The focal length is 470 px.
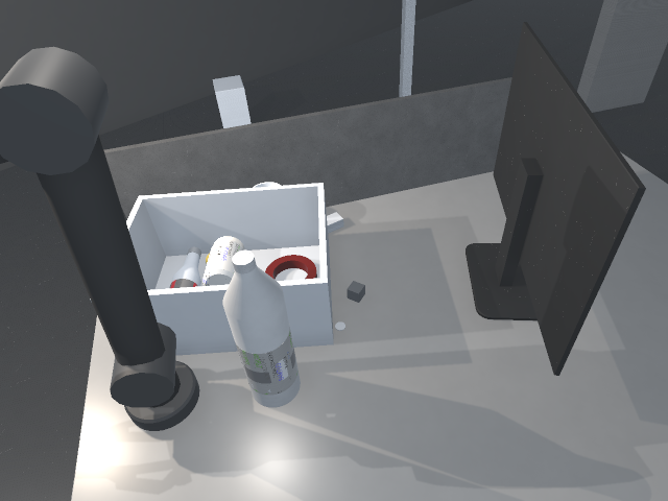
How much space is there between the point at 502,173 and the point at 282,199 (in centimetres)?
49.9

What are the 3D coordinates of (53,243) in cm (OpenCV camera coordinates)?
(-141.1, -3.5, 235.4)

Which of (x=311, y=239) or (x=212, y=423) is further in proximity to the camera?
(x=311, y=239)

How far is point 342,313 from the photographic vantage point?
950 mm

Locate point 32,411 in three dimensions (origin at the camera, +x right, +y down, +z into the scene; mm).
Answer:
(-1063, 569, 1651)

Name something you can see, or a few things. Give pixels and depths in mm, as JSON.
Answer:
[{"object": "cube", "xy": [356, 291], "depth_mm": 955}, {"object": "bottle", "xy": [262, 332], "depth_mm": 669}, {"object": "monitor", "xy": [552, 206], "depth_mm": 743}, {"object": "jar", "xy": [221, 261], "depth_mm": 846}]

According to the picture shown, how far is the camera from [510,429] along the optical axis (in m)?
0.750

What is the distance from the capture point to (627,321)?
893 mm

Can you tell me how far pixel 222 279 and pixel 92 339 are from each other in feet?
4.373

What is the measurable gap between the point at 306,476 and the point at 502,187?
73.0 cm

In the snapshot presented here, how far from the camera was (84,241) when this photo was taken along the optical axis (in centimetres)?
54.3

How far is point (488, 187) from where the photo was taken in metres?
1.245

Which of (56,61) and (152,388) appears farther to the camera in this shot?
(152,388)

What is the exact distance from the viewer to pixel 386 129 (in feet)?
4.899

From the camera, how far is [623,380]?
80.2 cm

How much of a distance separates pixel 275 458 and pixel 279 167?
0.949 metres

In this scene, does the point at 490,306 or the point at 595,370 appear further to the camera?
the point at 490,306

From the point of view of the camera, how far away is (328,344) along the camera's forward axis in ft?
2.932
